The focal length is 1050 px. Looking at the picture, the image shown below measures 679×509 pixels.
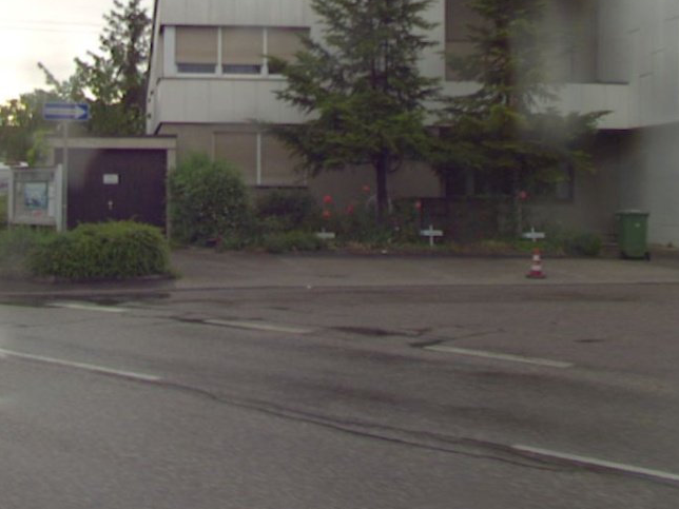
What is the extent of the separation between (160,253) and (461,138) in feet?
34.2

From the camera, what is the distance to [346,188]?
91.5 ft

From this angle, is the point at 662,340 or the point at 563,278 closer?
the point at 662,340

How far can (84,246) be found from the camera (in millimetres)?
17535

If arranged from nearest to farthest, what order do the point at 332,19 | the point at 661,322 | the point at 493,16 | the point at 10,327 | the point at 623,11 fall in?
the point at 10,327 < the point at 661,322 < the point at 493,16 < the point at 332,19 < the point at 623,11

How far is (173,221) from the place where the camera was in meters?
24.7

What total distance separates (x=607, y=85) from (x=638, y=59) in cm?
99

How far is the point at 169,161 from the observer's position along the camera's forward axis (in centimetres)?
2540

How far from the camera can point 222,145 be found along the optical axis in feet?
89.3

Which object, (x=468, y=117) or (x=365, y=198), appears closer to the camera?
(x=468, y=117)

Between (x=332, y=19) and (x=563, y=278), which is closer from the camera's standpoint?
(x=563, y=278)

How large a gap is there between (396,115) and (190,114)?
5560 millimetres

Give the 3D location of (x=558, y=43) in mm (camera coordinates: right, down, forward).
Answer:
(4979, -4758, 25066)

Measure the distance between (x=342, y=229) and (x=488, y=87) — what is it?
6.81 metres

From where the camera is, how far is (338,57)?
25.1m

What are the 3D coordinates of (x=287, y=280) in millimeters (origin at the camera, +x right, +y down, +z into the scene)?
(-934, 433, 18560)

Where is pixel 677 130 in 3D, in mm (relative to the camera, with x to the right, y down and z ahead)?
(8439, -3127, 28296)

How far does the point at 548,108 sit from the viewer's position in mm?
28892

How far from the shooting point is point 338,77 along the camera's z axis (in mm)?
25372

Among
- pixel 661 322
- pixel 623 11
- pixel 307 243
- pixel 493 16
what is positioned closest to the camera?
pixel 661 322

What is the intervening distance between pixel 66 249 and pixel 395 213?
29.6 feet

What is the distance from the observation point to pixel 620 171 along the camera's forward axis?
31269mm

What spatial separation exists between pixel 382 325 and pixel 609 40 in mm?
20067
